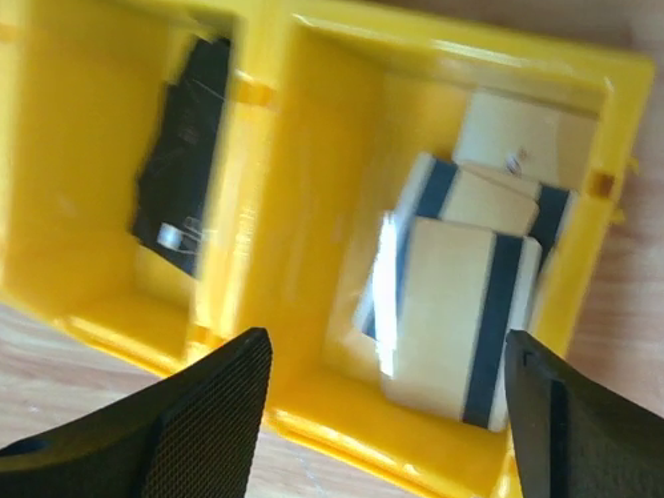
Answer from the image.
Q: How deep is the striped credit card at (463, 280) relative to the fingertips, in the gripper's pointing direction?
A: 70 mm from the fingertips.
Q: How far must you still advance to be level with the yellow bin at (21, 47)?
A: 129 mm in the pointing direction.
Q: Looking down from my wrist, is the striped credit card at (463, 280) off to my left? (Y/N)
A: N.
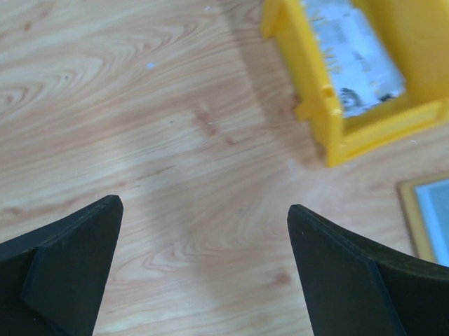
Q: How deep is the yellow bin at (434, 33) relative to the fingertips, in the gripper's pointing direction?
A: 159 mm from the fingertips.
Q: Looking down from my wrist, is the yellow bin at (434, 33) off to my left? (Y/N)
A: N.
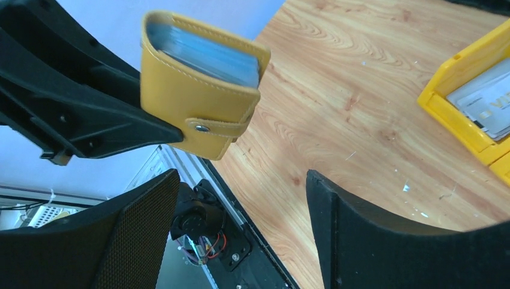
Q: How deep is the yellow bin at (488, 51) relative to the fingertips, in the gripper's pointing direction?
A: 214 mm from the fingertips.
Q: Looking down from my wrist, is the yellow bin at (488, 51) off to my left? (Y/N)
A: N.
